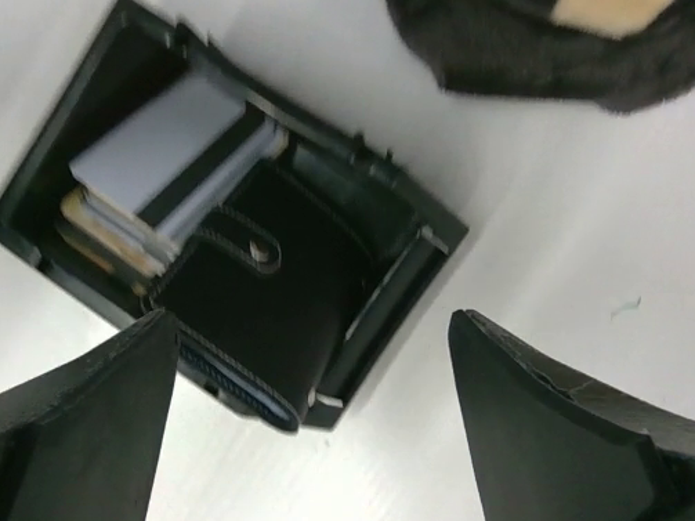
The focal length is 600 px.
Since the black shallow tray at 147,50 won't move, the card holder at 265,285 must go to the left in the image to meet it.
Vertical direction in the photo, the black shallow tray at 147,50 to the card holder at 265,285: down.
